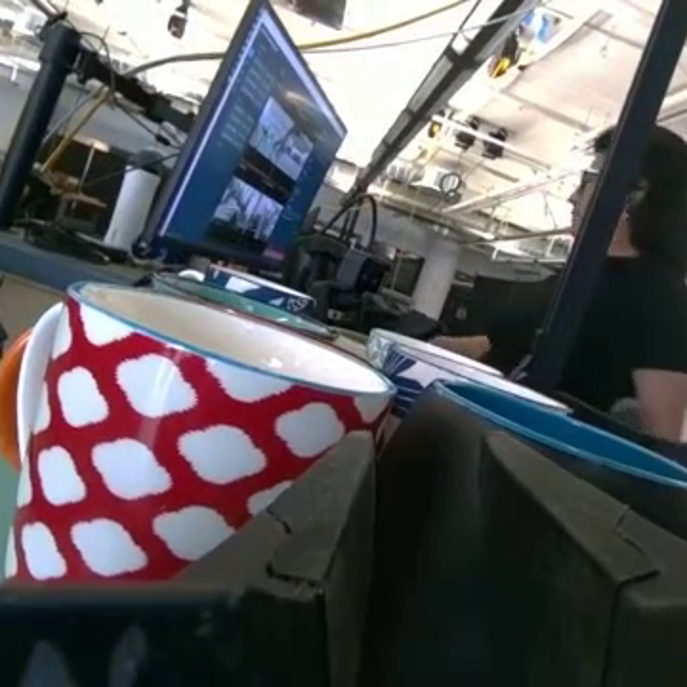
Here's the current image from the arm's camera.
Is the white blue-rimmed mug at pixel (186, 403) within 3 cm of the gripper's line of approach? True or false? False
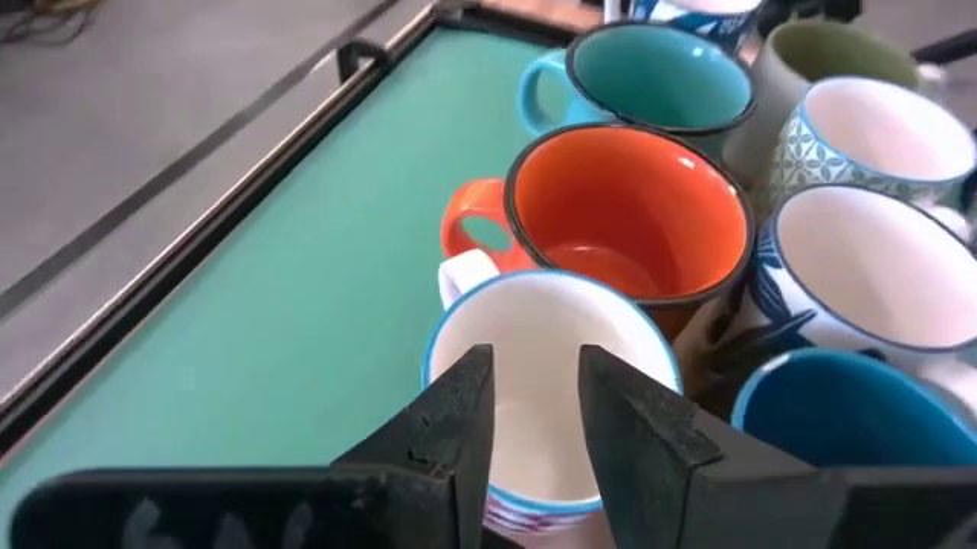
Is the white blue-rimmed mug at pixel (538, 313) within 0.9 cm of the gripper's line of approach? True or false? False
